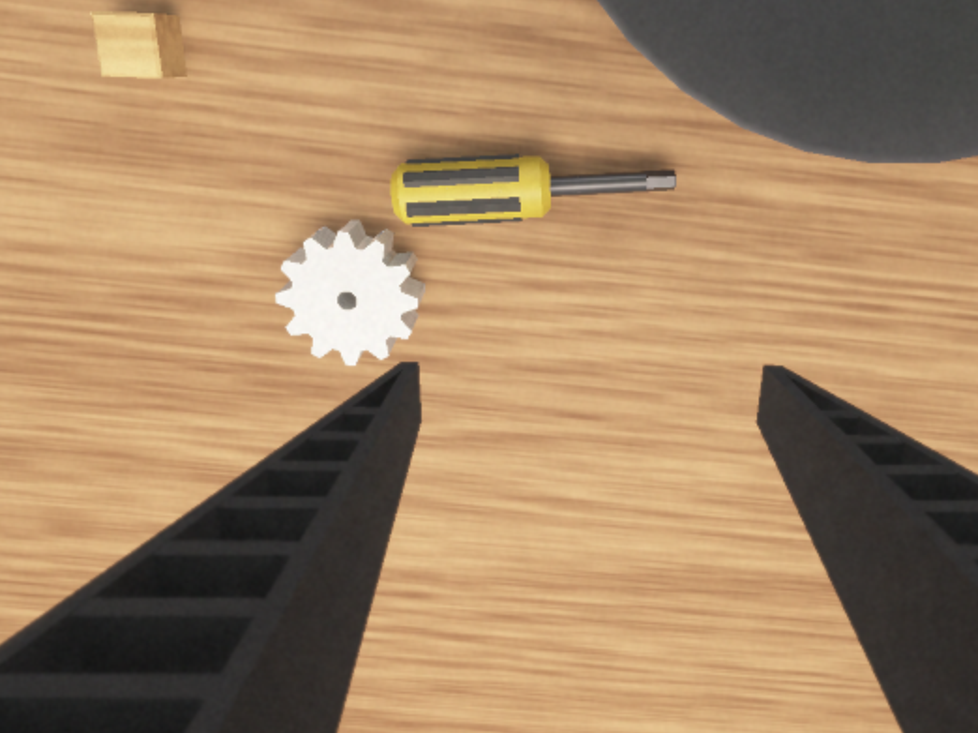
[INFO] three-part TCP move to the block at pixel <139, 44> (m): left 0.13 / up 0.07 / forward 0.11
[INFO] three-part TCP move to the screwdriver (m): left 0.02 / up 0.02 / forward 0.11
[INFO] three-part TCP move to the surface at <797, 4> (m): right 0.07 / up 0.08 / forward 0.12
